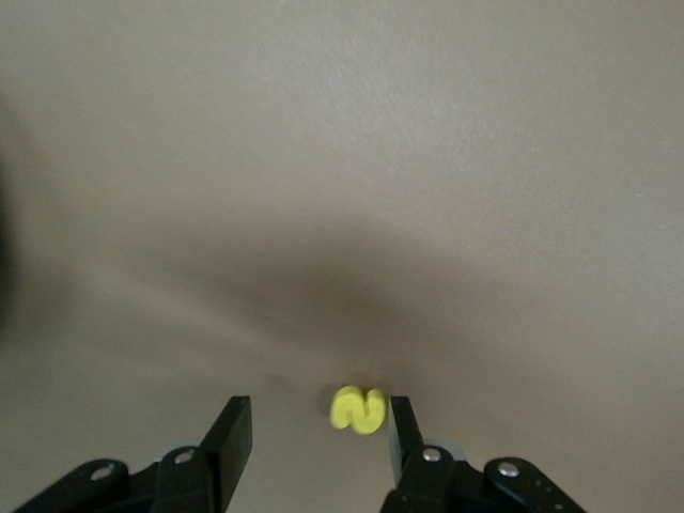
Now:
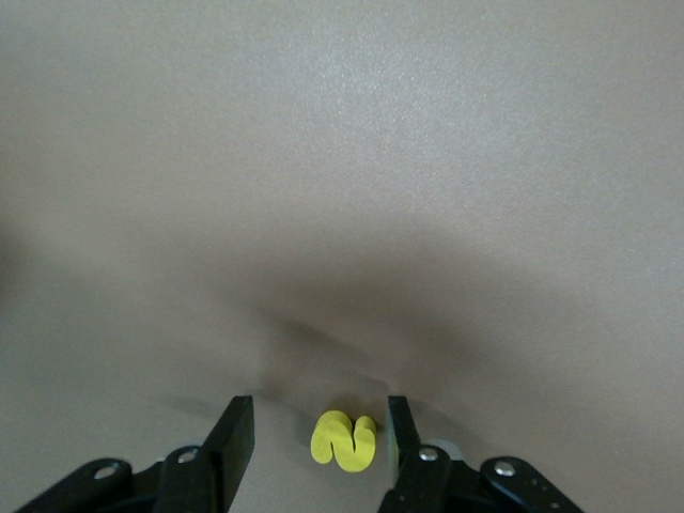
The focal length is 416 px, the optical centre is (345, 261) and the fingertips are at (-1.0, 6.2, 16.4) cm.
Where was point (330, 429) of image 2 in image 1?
[346, 401]
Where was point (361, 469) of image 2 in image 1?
[373, 430]
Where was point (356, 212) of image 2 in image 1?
[348, 214]
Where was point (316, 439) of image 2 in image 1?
[335, 410]
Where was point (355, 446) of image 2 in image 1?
[367, 413]
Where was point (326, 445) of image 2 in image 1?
[343, 413]
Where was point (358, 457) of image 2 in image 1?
[370, 422]
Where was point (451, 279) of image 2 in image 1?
[440, 278]
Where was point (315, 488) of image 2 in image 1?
[335, 449]
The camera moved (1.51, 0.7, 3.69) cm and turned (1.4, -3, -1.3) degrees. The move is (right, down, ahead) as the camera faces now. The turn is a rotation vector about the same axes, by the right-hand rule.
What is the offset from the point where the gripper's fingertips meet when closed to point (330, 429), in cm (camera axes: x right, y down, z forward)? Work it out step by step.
Same point in image 1: (346, 401)
Lens distortion: small
Without the rotation = (346, 401) rotated by (-1.4, 3, 1.3) degrees = (365, 413)
Parallax in x = 365 - 330 = 35 px
Pixels from centre = 365 - 345 = 20 px
Depth = (focal length * move right - pixels from centre * move ahead) / parallax = (416 * 1.51 - 20 * 3.69) / 35 = (628.16 - 73.8) / 35 = 554.36 / 35 = 15.8 cm
Right of the camera = (x - centre x) * depth / focal length = (330 - 345) * 15.8 / 416 = -0.6 cm
Down from the camera = (y - centre y) * depth / focal length = (429 - 261) * 15.8 / 416 = 6.4 cm
From the fingertips = (right, down, depth) - fingertips = (-0.6, 6.4, 15.8) - (-1.0, 6.2, 16.4) = (0.4, 0.2, -0.6) cm
Would the fingertips close on that exact spot? yes
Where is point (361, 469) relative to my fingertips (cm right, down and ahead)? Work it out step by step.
Same point in image 1: (373, 430)
Lens distortion: small
Without the rotation = (373, 430) rotated by (-1.4, 3, 1.3) degrees = (391, 444)
Parallax in x = 391 - 361 = 30 px
Pixels from centre = 391 - 345 = 46 px
Depth = (focal length * move right - pixels from centre * move ahead) / parallax = (416 * 1.51 - 46 * 3.69) / 30 = (628.16 - 169.74) / 30 = 458.42 / 30 = 15.3 cm
Right of the camera = (x - centre x) * depth / focal length = (361 - 345) * 15.3 / 416 = 0.6 cm
Down from the camera = (y - centre y) * depth / focal length = (469 - 261) * 15.3 / 416 = 7.7 cm
From the fingertips = (right, down, depth) - fingertips = (0.6, 7.7, 15.3) - (-1.0, 6.2, 16.4) = (1.6, 1.5, -1.1) cm
Would the fingertips close on that exact spot? maybe
